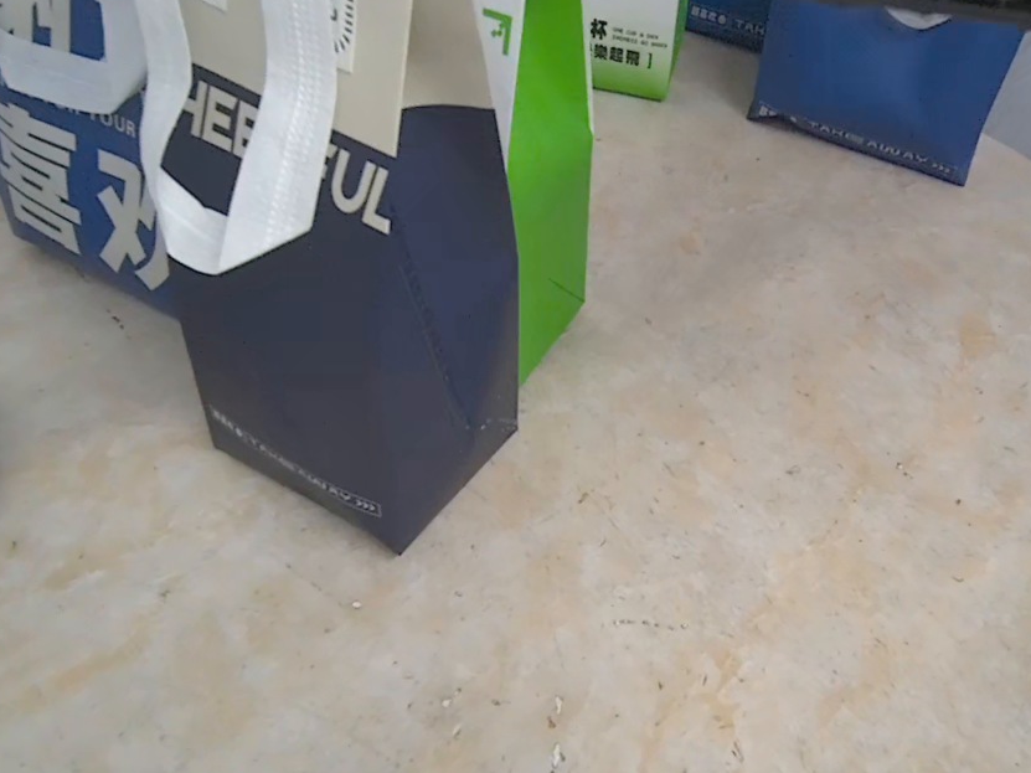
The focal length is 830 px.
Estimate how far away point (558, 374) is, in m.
0.482
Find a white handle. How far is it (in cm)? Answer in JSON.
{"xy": [42, 72], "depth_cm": 39.4}
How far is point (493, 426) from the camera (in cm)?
41.5
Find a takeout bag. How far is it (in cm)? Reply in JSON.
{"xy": [315, 113], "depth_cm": 26.5}
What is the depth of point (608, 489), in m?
0.432
